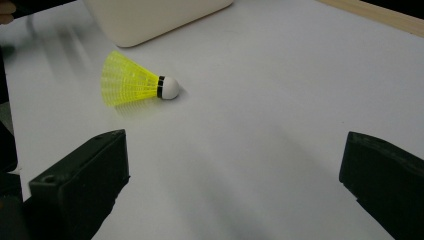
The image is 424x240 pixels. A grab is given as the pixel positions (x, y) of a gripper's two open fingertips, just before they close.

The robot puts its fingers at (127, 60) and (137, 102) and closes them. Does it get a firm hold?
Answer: Yes

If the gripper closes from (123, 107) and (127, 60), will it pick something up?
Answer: Yes

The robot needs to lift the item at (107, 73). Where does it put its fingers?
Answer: [[164, 73], [169, 110]]

